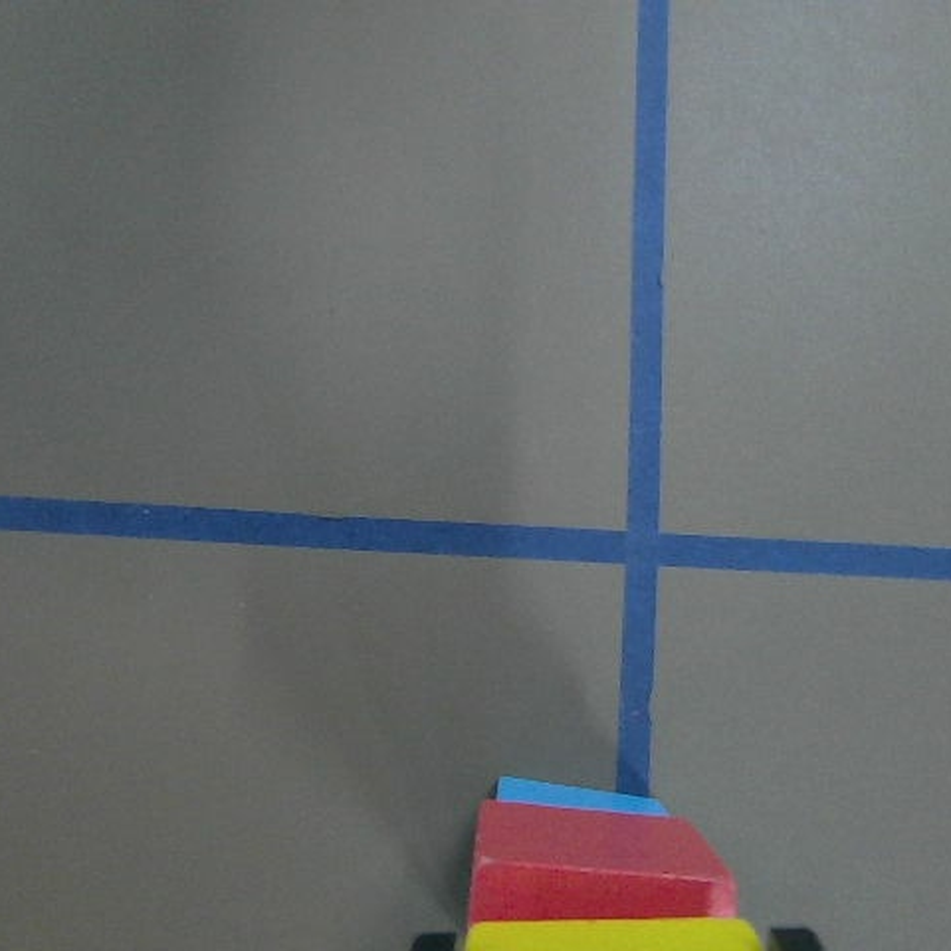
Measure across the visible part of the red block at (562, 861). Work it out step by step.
Real span ≈ 5.2 cm
Endpoints: (474, 861), (720, 861)
Span in pixels = 720 - 474 = 246 px
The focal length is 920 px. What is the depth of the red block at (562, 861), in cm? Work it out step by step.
Depth = focal length · real span / span in pixels = 920 · 5.2 / 246 = 19.4 cm
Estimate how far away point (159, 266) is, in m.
0.28
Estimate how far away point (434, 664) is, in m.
0.27
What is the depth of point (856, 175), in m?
0.29
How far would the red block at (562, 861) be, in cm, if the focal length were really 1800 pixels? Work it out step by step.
Depth = focal length · real span / span in pixels = 1800 · 5.2 / 246 = 38.0 cm
